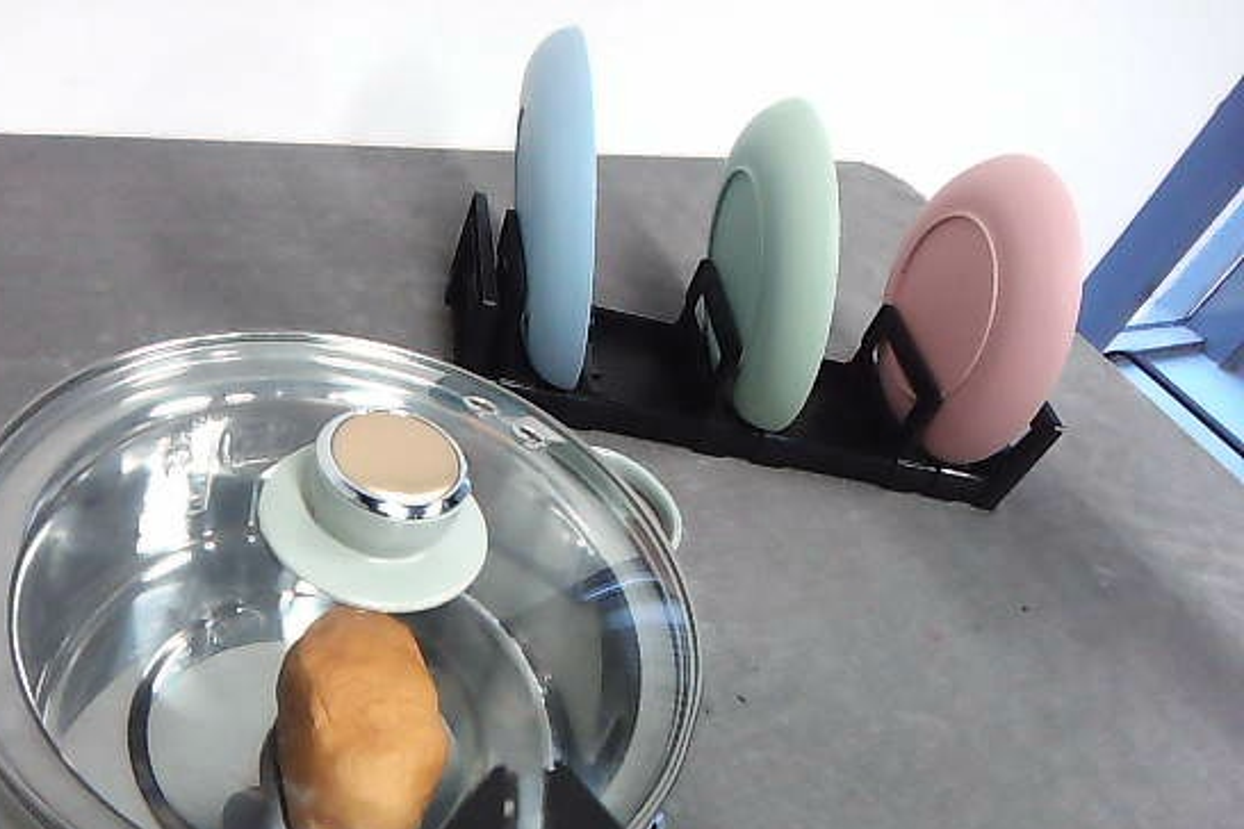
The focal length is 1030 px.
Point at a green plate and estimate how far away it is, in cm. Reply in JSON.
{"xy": [775, 217], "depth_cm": 58.2}
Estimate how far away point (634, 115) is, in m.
0.942
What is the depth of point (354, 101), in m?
0.797
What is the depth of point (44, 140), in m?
0.697
